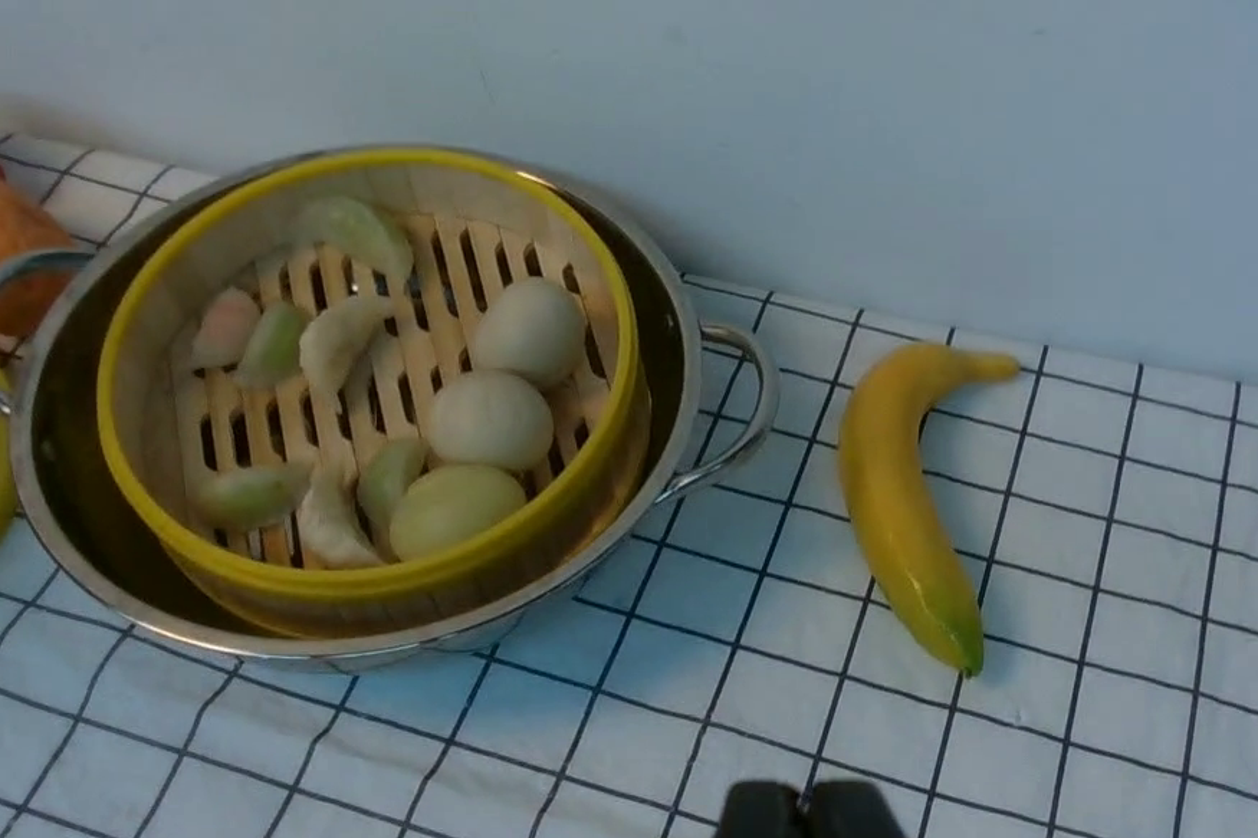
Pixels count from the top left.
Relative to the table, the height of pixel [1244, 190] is 0.111 meters.
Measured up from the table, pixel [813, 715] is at 0.000 meters.
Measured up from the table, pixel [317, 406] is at 0.077 meters.
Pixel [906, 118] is 0.117 meters above the table.
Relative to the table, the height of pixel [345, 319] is 0.087 meters.
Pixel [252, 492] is 0.074 meters above the table.
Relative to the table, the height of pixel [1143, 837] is 0.000 meters.
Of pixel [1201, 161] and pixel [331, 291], pixel [331, 291] is lower.
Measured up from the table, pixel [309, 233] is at 0.084 meters.
